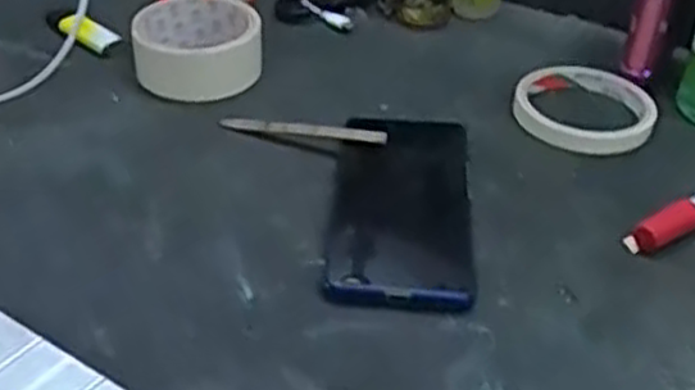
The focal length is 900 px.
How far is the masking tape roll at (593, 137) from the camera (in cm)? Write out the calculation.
Opposite edges: (512, 95), (656, 122)
Physical span ≈ 9.9 cm
Span in the image = √((656 − 512)² + (122 − 95)²) = 147 px
Depth = focal length × physical span / span in the image = 900 × 9.9 / 147 = 60.6 cm
